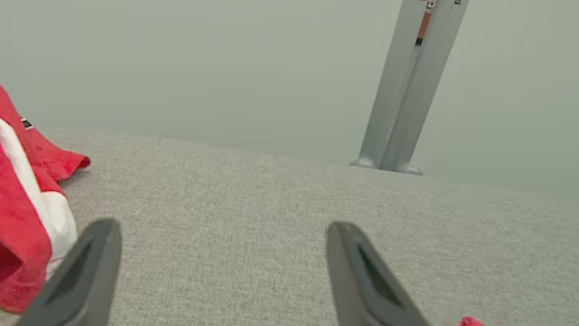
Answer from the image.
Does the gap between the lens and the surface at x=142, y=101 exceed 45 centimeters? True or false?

True.

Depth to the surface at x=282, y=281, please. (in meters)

0.285

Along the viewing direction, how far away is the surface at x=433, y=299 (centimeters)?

29.5

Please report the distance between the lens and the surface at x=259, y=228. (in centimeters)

32.8

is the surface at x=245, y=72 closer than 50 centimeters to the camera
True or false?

False.

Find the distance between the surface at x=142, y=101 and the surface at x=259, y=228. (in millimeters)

463

